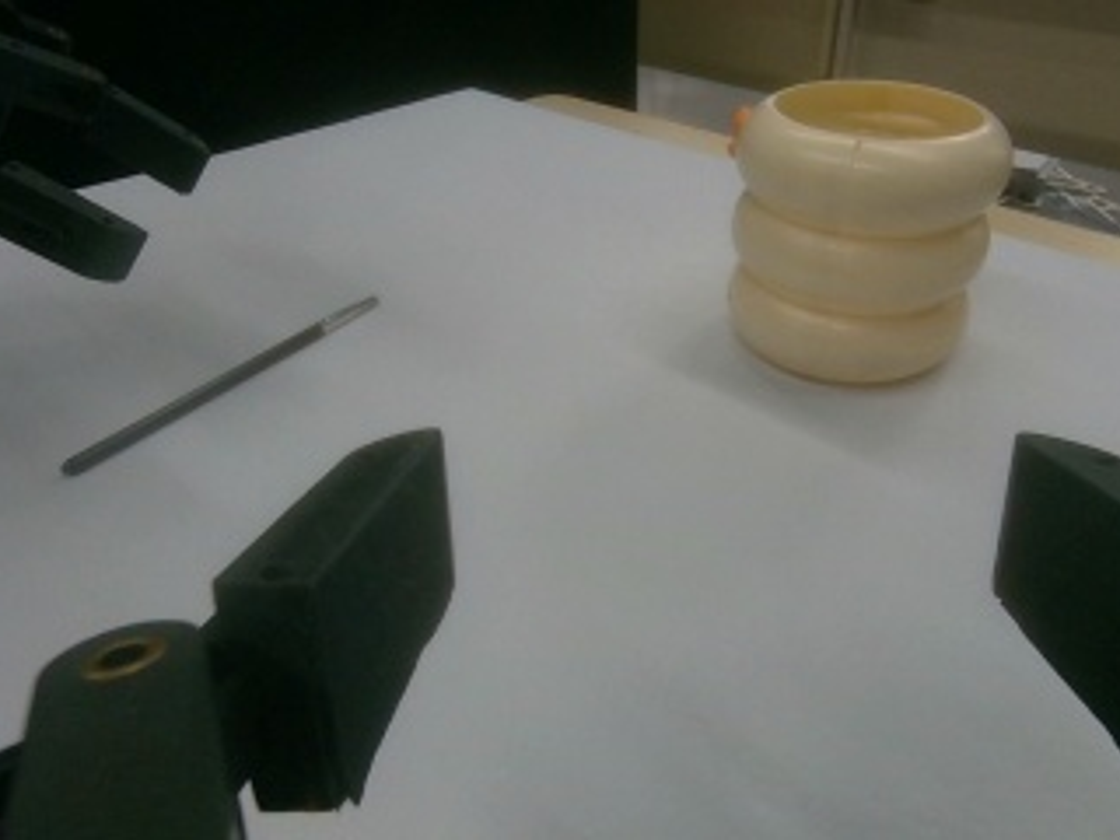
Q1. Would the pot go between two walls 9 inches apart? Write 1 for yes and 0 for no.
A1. 1

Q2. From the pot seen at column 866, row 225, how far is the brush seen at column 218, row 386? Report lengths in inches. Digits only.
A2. 10.4

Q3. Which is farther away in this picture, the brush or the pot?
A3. brush

